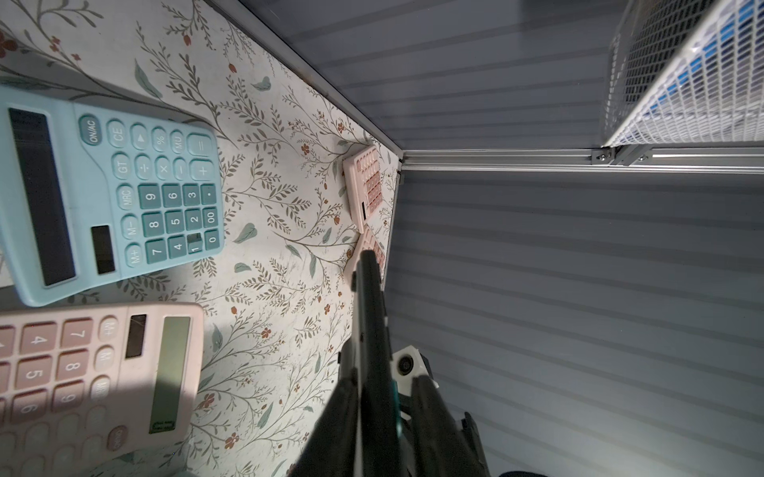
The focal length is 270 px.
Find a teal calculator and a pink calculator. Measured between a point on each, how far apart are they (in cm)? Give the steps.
Teal calculator: at (112, 199), depth ≈ 20.1 cm
Pink calculator: at (362, 166), depth ≈ 47.7 cm
Gap across the image ≈ 19.2 cm
Depth gap = 47.7 - 20.1 = 27.6 cm
Distance = sqrt(gap across the image^2 + depth gap^2) = sqrt(19.2^2 + 27.6^2) = 33.6 cm
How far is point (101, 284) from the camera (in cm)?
19.9
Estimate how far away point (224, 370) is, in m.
0.318
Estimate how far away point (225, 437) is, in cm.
32.8
